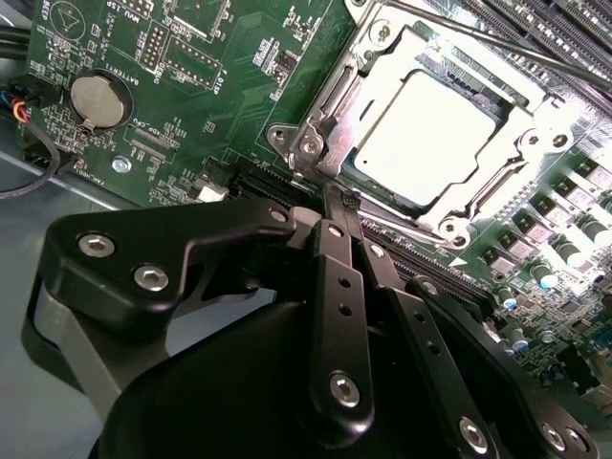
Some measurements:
Give me the difference in range between the cpu cover at (524,135) and the surface at (359,363), the first being farther. (in cm) -> 6.9 centimeters
Need depth of the circled triangle sign at (65,16) from the camera. (in cm) -> 13.3 centimeters
The green motherboard at (191,115) is how far from the camera in cm? -> 14.9 centimeters
Of the two, the surface at (483,97) and the surface at (498,383), which one is farther back? -> the surface at (483,97)
Report the depth value at the surface at (325,384). (in cm) -> 6.3 centimeters
Is the coin battery at (98,100) nearer the camera than the surface at (256,232), or is it the reverse? -> the surface at (256,232)
What distance separates the surface at (427,134) from the camera in cm? -> 14.0 centimeters
What's the depth of the surface at (555,47) in this frame in cm? -> 12.6 centimeters
